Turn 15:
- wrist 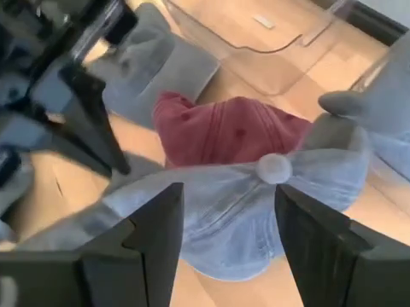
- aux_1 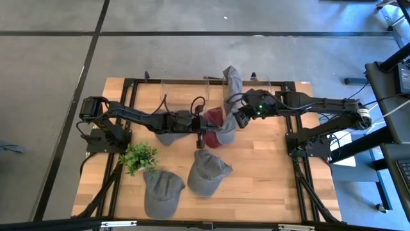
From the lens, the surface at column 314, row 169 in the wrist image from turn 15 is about 18.1 centimetres away.
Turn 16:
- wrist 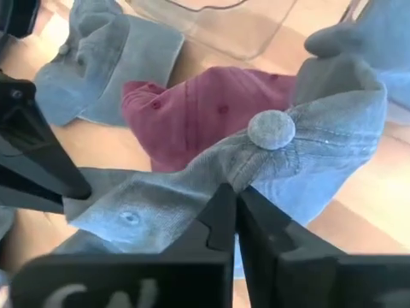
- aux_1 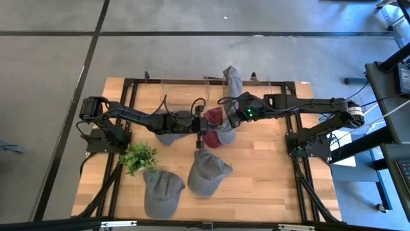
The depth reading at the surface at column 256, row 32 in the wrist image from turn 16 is 34.0 centimetres.
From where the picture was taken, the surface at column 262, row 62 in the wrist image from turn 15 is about 40.4 centimetres away.
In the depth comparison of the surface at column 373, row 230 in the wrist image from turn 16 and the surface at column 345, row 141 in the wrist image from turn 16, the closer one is the surface at column 345, row 141 in the wrist image from turn 16.
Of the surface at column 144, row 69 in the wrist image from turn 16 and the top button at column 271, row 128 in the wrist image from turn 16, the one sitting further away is the surface at column 144, row 69 in the wrist image from turn 16.
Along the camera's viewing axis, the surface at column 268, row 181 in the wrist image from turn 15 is 16.1 centimetres out.
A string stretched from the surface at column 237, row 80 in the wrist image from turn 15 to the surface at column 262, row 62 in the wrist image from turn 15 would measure 4.4 centimetres.
